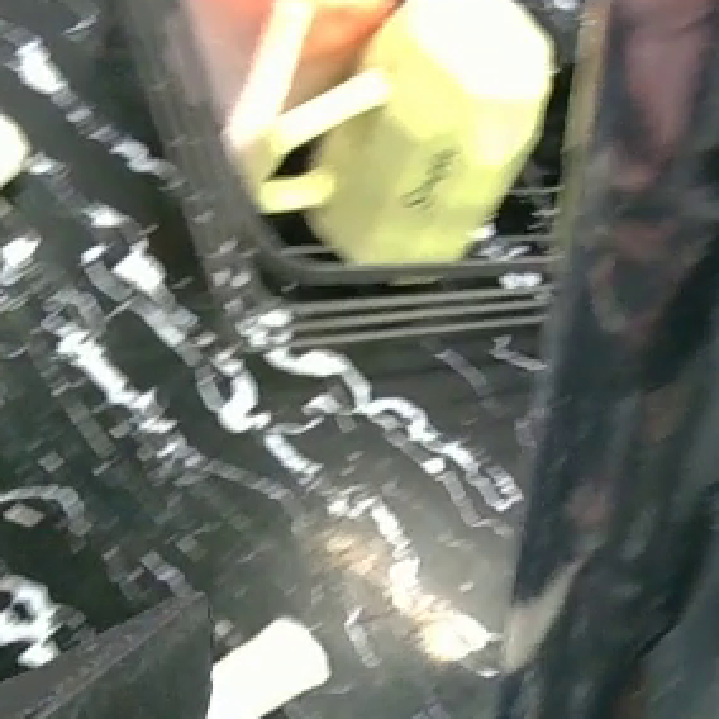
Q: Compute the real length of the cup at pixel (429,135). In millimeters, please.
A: Around 130 mm, longest side.
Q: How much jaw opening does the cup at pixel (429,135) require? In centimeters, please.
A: About 8.4 cm across.
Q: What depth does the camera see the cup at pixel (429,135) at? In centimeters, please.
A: I'd say 39.1 cm.
